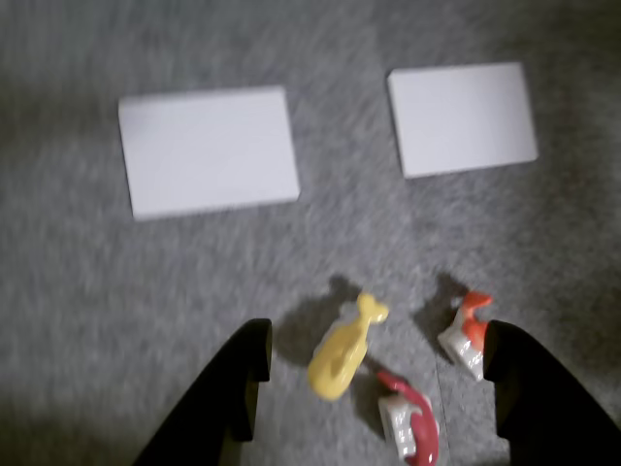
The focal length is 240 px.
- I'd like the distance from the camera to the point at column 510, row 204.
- Roughly 286 mm
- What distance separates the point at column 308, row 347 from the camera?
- Roughly 267 mm
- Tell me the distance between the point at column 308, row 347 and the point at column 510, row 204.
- Roughly 293 mm
